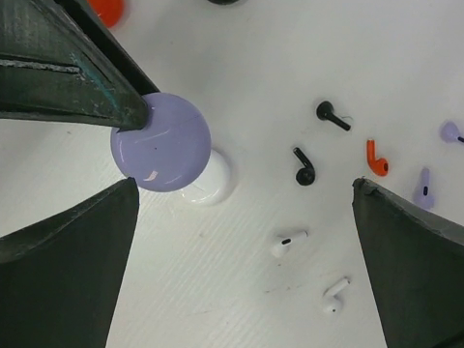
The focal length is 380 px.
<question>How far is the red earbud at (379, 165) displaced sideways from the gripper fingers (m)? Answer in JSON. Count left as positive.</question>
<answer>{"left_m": -0.108}</answer>
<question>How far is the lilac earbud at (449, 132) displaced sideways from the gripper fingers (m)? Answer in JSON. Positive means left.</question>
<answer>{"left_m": -0.169}</answer>
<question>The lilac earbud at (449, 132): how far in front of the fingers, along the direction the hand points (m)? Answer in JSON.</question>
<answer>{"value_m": 0.121}</answer>
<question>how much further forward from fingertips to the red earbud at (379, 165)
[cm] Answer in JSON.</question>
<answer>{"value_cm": 9.8}</answer>
